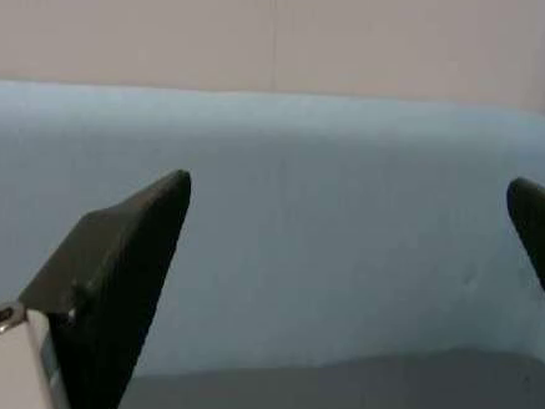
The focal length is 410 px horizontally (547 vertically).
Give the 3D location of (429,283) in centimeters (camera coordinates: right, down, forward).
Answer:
(31.9, 12.0, 79.2)

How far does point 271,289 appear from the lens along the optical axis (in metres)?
0.782

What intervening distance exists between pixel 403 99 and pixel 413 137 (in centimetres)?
5.9

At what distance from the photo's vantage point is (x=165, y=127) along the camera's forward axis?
686 mm

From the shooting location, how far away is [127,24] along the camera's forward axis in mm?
657

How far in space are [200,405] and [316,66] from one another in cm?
51.2

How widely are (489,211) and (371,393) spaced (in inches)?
13.98

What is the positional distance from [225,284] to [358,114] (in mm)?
343

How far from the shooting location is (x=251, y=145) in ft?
2.290

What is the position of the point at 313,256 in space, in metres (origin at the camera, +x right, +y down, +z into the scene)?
(0.080, 0.073, 0.767)

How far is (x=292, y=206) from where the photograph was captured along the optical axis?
0.734 meters

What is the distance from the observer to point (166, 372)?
0.828m

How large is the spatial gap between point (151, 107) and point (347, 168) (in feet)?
1.114

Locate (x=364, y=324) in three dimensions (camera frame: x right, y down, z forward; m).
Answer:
(0.189, 0.183, 0.813)

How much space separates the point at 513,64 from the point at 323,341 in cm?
54.9

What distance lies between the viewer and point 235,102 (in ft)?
2.276

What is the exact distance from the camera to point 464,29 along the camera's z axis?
0.694 metres

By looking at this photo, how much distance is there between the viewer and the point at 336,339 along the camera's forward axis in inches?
32.38
